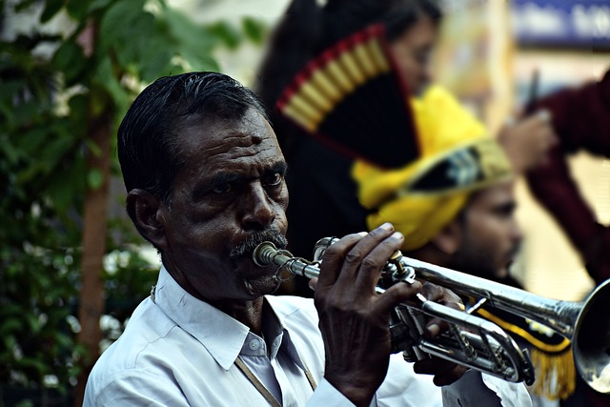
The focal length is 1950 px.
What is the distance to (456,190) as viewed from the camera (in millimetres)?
9297

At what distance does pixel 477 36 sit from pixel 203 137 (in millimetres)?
4890

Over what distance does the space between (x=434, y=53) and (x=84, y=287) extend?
2009 millimetres

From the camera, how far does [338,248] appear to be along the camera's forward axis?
13.7 feet

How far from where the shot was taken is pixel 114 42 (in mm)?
7949

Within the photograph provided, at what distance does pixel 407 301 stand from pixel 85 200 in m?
4.99

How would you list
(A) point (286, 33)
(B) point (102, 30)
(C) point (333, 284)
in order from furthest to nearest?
(A) point (286, 33)
(B) point (102, 30)
(C) point (333, 284)

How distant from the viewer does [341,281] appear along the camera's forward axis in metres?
4.16

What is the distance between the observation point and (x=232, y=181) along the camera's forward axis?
15.1 ft

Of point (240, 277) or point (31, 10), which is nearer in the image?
point (240, 277)

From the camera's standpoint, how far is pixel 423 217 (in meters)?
9.28

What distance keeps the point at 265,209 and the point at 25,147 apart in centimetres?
480

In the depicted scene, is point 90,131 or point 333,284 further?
point 90,131

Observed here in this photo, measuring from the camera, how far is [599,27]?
9.23 m

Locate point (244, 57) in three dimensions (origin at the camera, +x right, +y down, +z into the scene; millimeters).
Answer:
(-287, -691, 9234)

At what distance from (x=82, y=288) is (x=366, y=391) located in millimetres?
5156

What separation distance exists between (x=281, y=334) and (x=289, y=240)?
4.53 meters

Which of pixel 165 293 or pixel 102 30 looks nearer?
pixel 165 293

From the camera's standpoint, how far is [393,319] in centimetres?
473

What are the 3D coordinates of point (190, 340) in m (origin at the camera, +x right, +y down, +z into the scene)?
(-0.27, 0.32, 4.60)

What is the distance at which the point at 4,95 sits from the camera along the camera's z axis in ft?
30.0

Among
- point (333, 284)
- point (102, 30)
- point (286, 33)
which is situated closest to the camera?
point (333, 284)

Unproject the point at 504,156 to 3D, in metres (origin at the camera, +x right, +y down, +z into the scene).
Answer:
(0.95, -0.22, 9.25)
